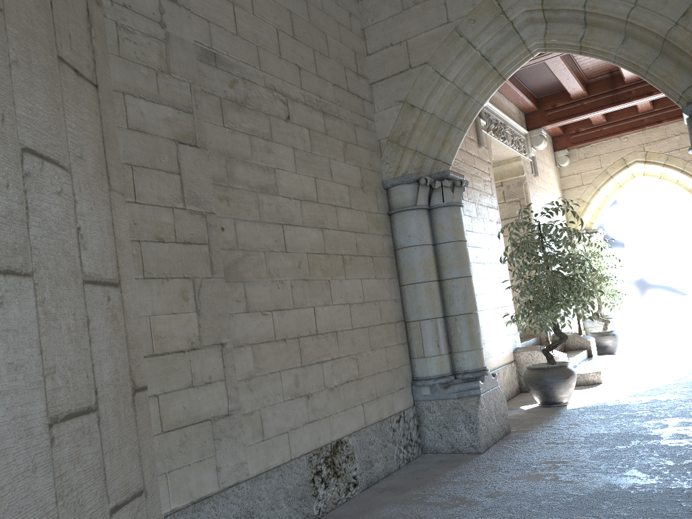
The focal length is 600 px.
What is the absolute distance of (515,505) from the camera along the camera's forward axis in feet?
8.40

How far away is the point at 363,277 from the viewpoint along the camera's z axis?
3.45 m

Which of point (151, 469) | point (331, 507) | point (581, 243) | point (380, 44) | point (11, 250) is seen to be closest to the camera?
point (11, 250)

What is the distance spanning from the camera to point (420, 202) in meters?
3.76

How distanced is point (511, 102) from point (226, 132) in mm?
5275

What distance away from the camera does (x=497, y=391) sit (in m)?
3.89

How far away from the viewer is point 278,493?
8.29 ft

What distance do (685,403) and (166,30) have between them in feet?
13.0

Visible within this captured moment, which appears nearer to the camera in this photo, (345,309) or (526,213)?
(345,309)

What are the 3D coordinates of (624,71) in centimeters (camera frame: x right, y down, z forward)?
(302, -234, 648)

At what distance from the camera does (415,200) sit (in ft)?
12.4

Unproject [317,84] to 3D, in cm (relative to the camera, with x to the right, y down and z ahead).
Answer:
(-16, -113, 333)

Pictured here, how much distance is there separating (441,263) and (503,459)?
123 cm

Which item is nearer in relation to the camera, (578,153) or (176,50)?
(176,50)

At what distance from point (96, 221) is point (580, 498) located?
2.18 meters

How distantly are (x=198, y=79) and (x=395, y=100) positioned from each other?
162 cm

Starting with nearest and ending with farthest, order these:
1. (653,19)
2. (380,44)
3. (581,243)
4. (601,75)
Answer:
1. (653,19)
2. (380,44)
3. (601,75)
4. (581,243)

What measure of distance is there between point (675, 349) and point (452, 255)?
5.05m

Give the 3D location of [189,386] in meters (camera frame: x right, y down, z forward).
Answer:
(-0.58, 0.37, 2.22)

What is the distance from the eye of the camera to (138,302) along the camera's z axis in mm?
2084

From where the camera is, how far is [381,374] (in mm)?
3459

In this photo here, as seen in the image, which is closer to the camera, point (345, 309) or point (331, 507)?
point (331, 507)

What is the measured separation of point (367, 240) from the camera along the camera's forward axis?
11.7 ft
